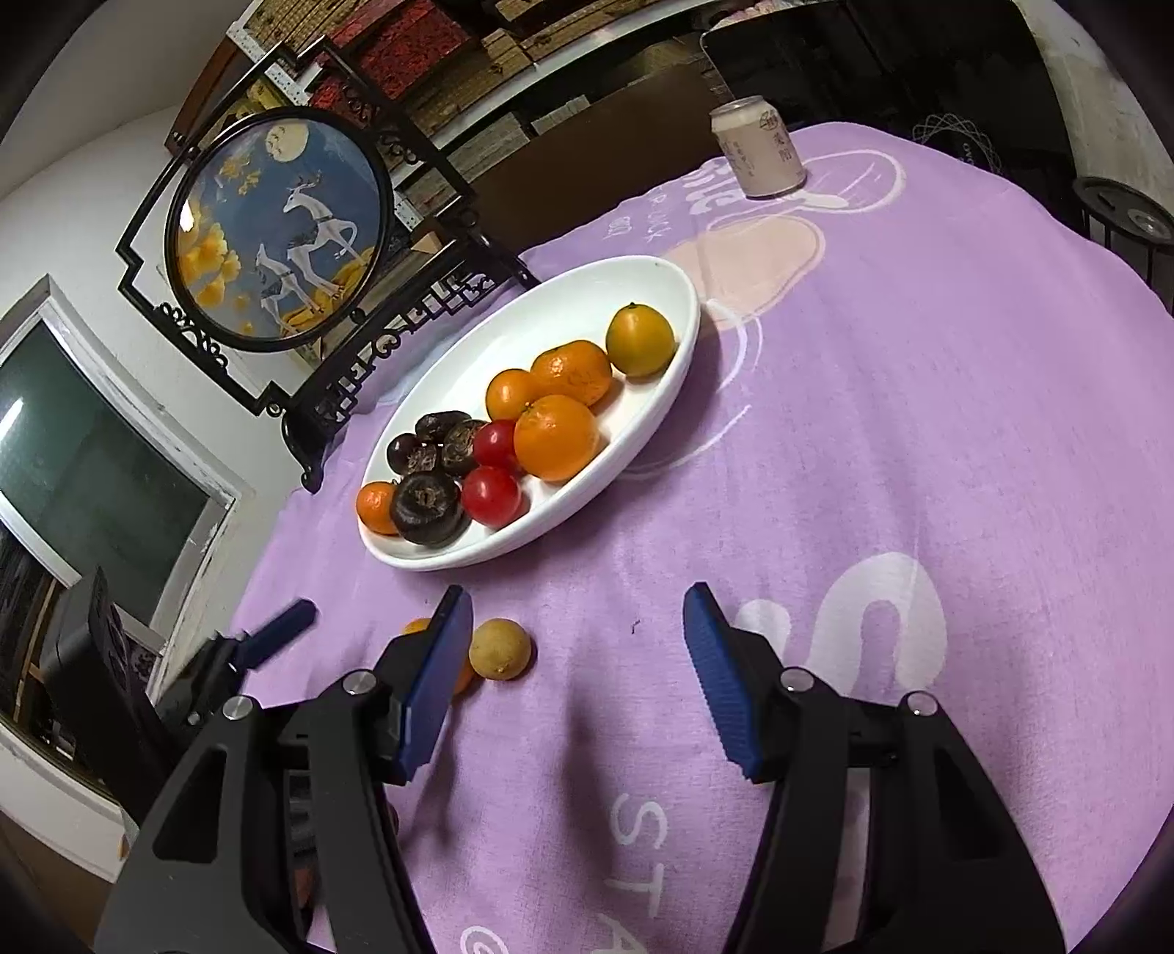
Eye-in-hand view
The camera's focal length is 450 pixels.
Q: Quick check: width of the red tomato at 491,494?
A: approx. 30 mm
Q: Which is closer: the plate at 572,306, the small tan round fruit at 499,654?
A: the small tan round fruit
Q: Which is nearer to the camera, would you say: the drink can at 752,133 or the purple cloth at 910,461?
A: the purple cloth
